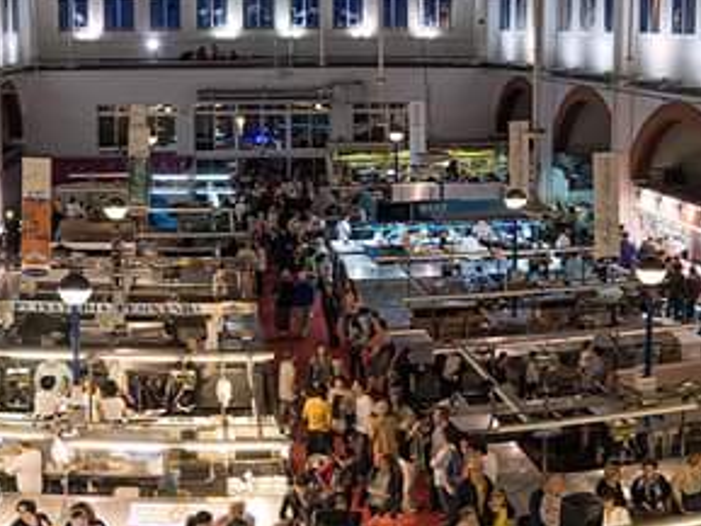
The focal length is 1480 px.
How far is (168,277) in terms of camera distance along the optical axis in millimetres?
21597

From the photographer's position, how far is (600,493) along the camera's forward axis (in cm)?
1345

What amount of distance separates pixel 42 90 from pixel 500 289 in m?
20.4

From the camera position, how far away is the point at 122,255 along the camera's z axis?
2237cm

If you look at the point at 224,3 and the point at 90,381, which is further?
the point at 224,3

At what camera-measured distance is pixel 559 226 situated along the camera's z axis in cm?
2619

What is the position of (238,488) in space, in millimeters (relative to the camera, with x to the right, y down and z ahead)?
(-1010, 2037, 13324)

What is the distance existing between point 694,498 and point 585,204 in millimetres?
18138

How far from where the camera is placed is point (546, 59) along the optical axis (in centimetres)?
3398

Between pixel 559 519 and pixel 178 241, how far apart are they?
1374cm

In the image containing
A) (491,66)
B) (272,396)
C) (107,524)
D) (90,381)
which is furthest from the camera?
(491,66)

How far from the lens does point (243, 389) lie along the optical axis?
55.9 ft

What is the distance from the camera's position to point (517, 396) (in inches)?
693

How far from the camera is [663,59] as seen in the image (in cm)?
2696

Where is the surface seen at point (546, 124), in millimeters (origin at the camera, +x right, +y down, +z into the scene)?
(4407, -3112, 33461)

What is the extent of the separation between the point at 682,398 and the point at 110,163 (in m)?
25.1

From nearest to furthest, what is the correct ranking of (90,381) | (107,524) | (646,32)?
(107,524), (90,381), (646,32)

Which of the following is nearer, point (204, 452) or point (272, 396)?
point (204, 452)

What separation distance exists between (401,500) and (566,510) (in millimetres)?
2103

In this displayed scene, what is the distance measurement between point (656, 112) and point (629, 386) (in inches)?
453

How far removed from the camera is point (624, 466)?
47.6 ft

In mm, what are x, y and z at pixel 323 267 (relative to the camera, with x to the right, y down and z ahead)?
(-483, 86, 26435)

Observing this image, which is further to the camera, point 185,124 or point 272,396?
point 185,124
